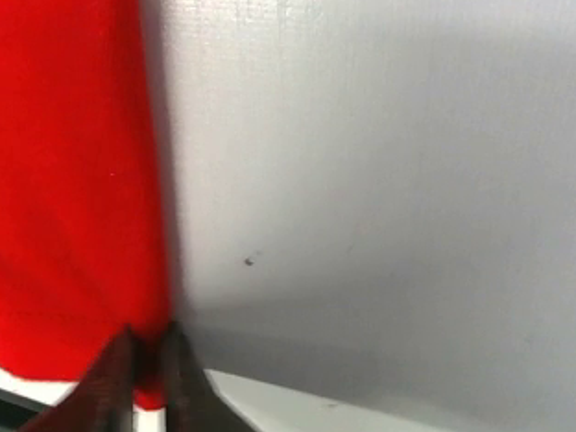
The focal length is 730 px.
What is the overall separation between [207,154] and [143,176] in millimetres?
12

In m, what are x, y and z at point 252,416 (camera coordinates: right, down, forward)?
(-0.008, 0.042, 0.152)

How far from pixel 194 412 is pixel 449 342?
0.044m

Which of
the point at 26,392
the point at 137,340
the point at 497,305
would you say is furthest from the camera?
the point at 26,392

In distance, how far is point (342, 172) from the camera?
10.5 cm

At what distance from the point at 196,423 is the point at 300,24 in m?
0.053

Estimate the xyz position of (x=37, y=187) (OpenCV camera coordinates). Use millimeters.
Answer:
(-44, -5, 122)

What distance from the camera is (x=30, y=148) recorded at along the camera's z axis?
0.384 ft

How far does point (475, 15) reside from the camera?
0.283 feet

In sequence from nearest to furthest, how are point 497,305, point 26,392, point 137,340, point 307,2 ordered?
point 307,2 → point 497,305 → point 137,340 → point 26,392

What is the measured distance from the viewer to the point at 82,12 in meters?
0.098

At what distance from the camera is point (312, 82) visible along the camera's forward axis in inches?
3.85

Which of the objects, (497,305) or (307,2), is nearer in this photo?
(307,2)

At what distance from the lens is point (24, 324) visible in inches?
5.90

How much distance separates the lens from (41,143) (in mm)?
116

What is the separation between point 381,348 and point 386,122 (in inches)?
1.76

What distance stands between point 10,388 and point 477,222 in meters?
0.141

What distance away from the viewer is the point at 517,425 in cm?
12.7

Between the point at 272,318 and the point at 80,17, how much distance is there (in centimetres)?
6.2

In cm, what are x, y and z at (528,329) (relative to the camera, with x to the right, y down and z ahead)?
(3.5, 1.7, 11.3)

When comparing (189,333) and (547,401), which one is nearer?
(547,401)

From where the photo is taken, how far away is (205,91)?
0.104 m

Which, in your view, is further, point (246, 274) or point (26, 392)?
point (26, 392)
